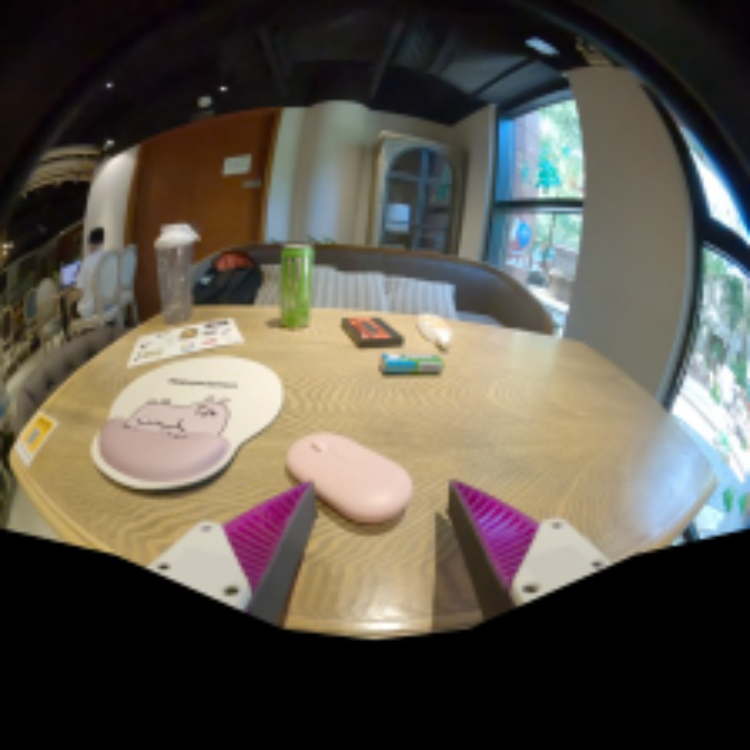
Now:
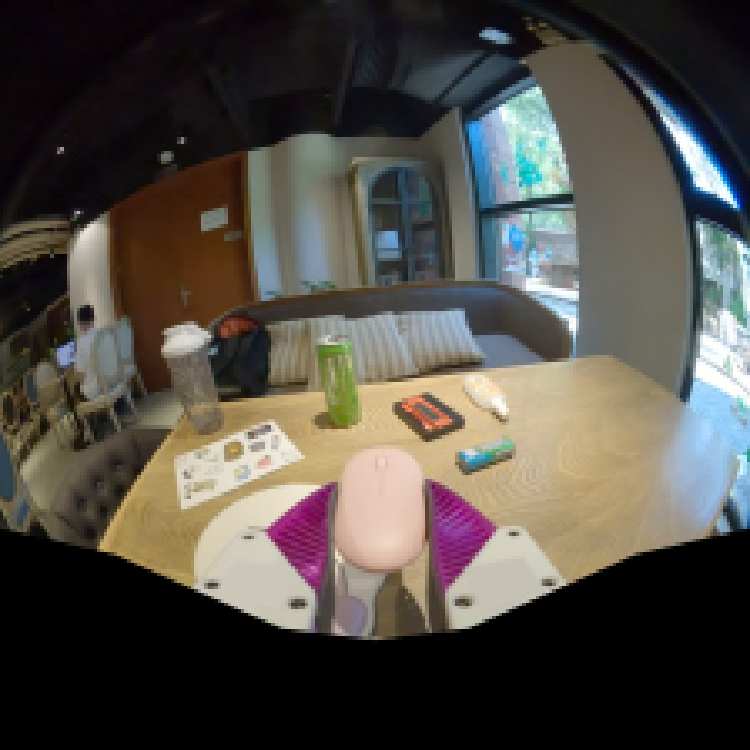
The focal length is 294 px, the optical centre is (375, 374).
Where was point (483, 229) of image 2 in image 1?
[494, 220]
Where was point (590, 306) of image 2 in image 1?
[580, 307]
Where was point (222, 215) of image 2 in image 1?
[245, 163]
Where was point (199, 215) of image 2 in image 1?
[223, 160]
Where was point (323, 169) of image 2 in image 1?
[351, 136]
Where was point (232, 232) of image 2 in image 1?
[252, 180]
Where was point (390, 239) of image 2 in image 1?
[400, 212]
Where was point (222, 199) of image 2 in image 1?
[249, 148]
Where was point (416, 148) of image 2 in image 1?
[446, 134]
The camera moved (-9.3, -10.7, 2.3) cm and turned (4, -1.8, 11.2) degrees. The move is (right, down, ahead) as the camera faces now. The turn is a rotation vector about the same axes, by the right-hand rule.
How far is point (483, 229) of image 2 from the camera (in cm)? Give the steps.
Same point in image 1: (494, 220)
Lens distortion: too large to triangulate
Estimated depth: about 205.6 cm
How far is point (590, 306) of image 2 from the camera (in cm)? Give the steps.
Same point in image 1: (580, 307)
Lens distortion: too large to triangulate
Estimated depth: about 110.9 cm
